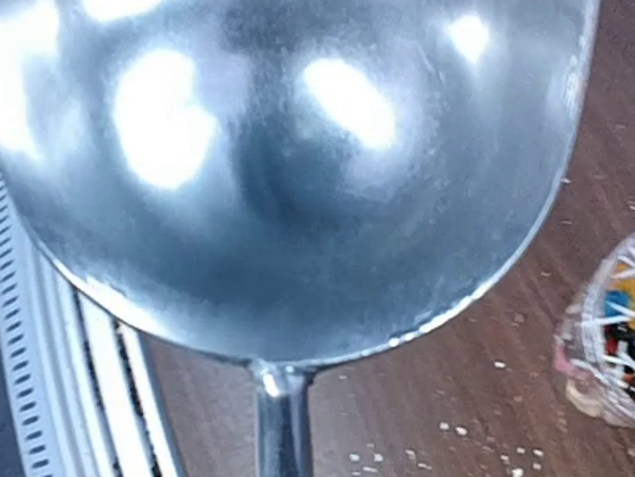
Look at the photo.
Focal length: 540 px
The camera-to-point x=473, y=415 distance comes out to 27.6 centimeters.
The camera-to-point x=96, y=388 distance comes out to 34.3 centimeters.
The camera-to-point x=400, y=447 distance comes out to 28.1 centimeters.
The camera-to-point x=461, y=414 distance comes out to 27.8 centimeters.
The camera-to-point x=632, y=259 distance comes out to 20.9 centimeters.
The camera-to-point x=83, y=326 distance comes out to 35.9 centimeters.
